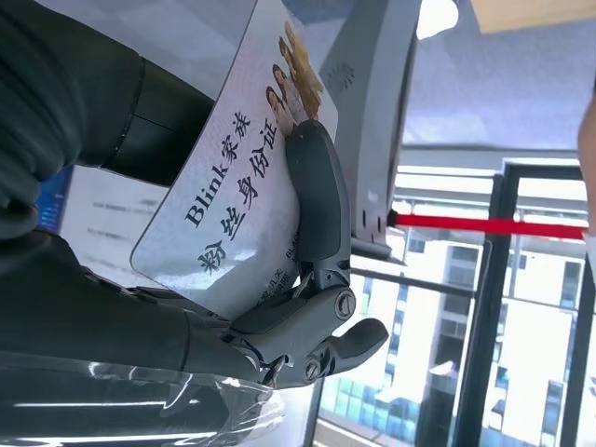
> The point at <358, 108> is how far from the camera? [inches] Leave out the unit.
46.0
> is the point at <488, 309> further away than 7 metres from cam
No
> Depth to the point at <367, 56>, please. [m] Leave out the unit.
1.189
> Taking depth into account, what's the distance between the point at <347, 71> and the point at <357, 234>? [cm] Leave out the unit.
50.2
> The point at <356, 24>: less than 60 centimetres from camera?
No
